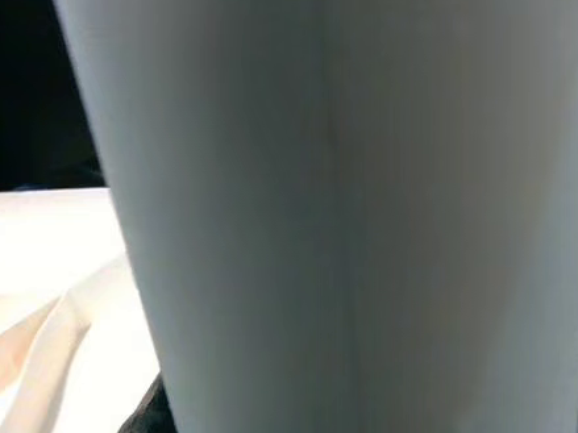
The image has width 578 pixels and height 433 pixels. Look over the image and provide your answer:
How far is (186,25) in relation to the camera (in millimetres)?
44

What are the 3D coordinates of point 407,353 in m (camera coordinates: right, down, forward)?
(0.011, 0.013, 0.050)

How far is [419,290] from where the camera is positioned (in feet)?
0.159

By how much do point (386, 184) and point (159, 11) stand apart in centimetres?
2.3

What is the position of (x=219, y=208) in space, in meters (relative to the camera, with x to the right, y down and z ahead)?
(-0.006, -0.001, 0.049)

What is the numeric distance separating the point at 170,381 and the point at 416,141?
0.120 ft

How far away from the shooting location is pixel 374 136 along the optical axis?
0.145 ft

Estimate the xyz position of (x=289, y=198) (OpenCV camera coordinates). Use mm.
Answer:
(0, -2, 47)

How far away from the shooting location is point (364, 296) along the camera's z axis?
49mm

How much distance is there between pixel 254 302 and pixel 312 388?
11 mm

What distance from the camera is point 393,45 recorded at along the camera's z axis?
4.2 centimetres

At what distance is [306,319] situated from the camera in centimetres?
5.1

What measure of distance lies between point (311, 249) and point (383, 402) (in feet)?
0.058

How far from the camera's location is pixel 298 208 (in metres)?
0.047

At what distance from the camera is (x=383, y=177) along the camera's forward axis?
0.149 feet

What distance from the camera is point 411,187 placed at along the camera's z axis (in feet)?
0.150
